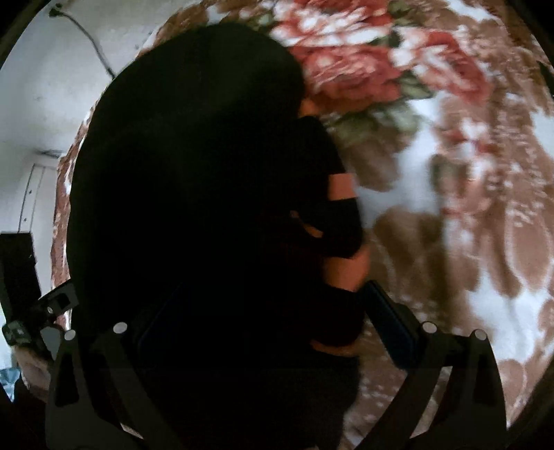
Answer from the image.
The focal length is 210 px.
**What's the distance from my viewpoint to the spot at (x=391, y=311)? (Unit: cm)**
7.8

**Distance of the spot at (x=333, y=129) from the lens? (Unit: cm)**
16.6

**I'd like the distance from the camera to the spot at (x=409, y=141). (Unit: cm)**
13.7

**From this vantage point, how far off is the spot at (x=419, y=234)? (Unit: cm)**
12.6

